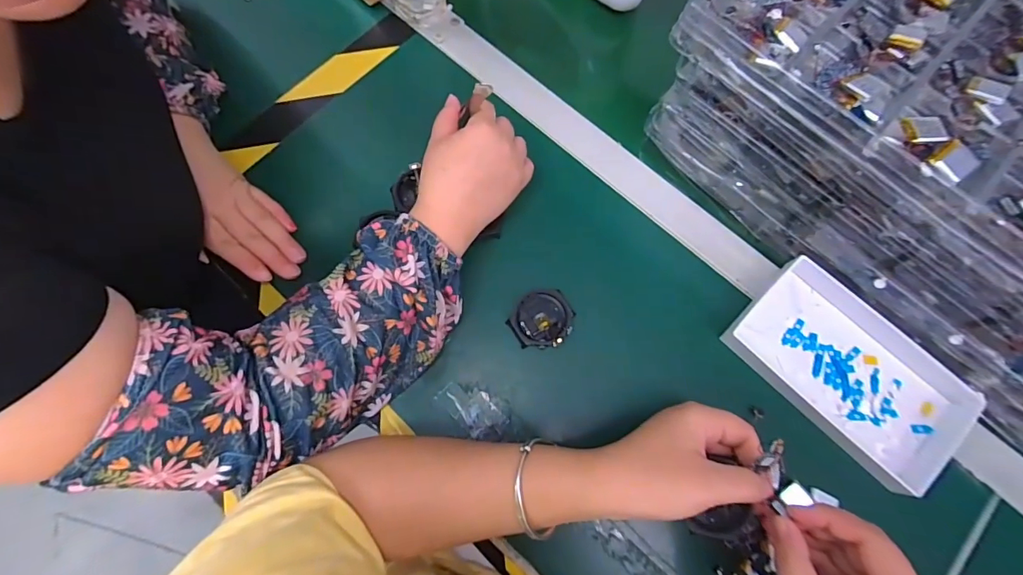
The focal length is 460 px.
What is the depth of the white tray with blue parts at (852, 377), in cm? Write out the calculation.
Endpoints: (754, 300), (952, 456)
Physical span ≈ 20.7 cm
Apparent span = sqrt((952 - 754)^2 + (456 - 300)^2) = 252 px
Depth = focal length * physical span / apparent span = 460 * 20.7 / 252 = 37.8 cm
